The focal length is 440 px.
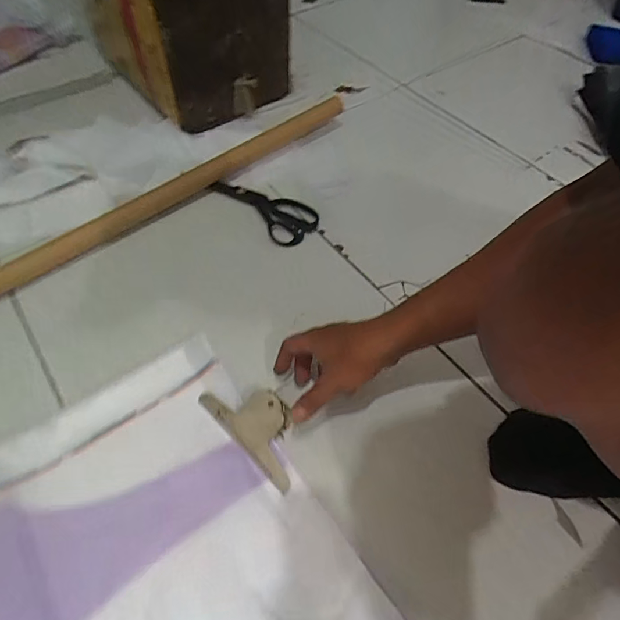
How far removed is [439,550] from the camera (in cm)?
43.7

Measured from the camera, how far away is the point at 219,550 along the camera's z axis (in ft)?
1.362

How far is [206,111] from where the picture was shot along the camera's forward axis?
0.789 m

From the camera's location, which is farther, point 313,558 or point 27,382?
point 27,382

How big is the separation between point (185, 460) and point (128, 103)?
25.10 inches

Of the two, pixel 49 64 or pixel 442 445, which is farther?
pixel 49 64

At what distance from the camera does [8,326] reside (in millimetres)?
542

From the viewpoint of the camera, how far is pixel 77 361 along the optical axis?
0.521m

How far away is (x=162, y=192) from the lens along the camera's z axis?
0.655m

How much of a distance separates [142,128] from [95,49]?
0.761 feet

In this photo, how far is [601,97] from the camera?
32.77 inches

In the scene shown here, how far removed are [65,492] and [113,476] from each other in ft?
0.146

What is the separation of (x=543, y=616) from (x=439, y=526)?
0.111 m

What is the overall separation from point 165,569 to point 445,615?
25.8cm

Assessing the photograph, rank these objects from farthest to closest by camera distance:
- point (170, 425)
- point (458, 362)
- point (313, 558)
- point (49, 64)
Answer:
1. point (49, 64)
2. point (458, 362)
3. point (170, 425)
4. point (313, 558)

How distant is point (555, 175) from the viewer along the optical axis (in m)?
0.779

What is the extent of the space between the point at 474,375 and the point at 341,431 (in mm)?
176

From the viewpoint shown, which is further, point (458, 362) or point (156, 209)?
point (156, 209)

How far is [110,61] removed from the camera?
85.9 cm

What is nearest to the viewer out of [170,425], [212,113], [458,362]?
[170,425]

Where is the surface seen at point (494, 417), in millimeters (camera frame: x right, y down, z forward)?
(211, 122, 507)

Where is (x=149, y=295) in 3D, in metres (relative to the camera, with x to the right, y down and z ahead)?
(-0.213, -0.020, 0.589)

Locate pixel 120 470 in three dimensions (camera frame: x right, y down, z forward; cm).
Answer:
(-19.4, 16.5, 45.6)
